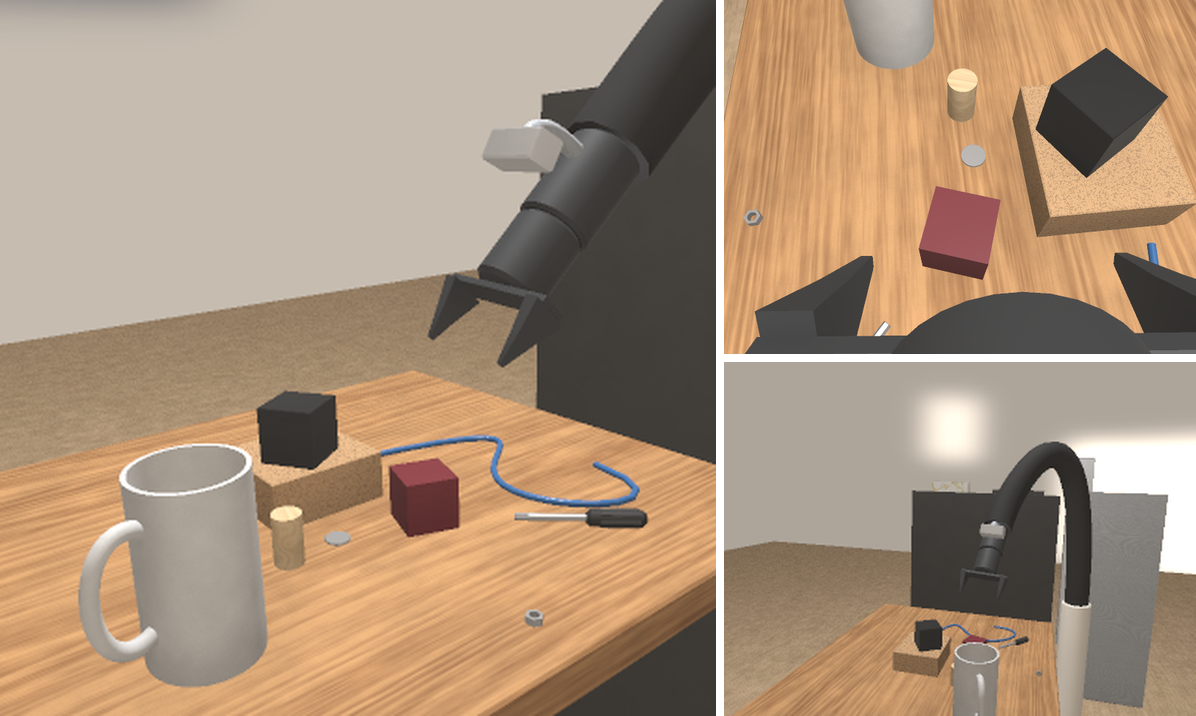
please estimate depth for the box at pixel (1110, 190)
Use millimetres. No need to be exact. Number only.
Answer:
242
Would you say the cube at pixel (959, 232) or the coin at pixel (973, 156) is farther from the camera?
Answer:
coin
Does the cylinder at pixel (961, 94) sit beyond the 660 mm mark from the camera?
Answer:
no
